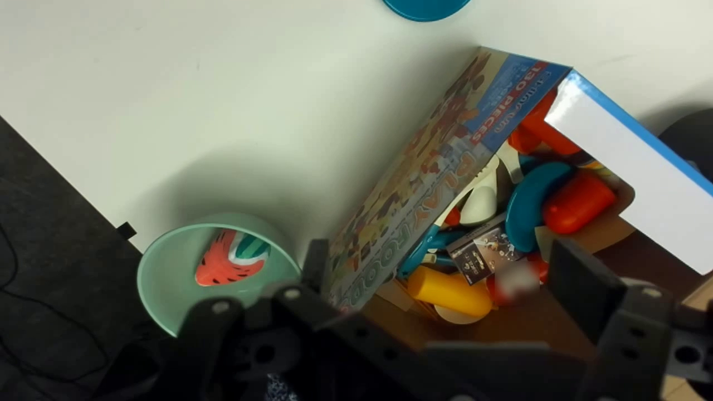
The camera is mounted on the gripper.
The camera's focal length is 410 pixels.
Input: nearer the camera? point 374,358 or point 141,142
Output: Point 374,358.
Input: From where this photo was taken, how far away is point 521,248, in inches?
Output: About 16.8 inches.
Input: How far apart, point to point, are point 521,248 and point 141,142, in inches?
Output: About 16.1 inches.
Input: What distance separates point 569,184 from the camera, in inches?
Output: About 16.0 inches.
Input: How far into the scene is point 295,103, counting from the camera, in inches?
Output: About 15.9 inches.
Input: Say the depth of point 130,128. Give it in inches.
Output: About 16.4 inches.
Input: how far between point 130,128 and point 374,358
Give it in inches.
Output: About 16.5 inches.
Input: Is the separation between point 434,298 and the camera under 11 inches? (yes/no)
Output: No.
